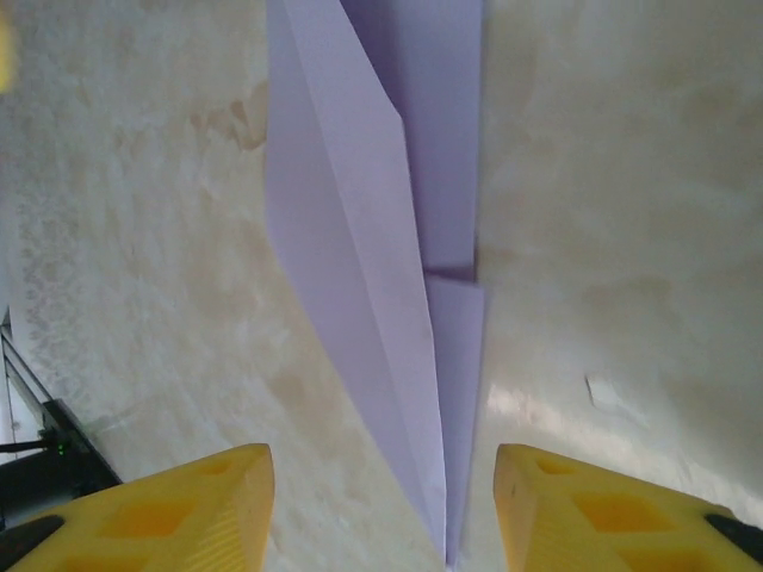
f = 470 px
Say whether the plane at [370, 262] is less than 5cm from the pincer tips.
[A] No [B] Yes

[A]

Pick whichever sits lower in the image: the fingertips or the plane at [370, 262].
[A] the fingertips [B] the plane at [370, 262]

[A]

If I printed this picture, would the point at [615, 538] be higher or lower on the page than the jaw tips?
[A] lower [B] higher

[A]

